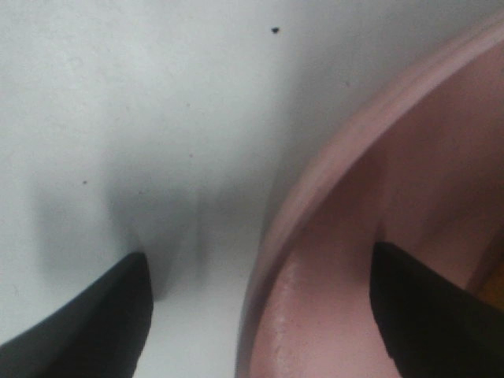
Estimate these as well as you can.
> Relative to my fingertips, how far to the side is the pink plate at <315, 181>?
right: 1.7 centimetres
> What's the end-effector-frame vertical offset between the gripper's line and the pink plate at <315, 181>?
up: 3.2 centimetres
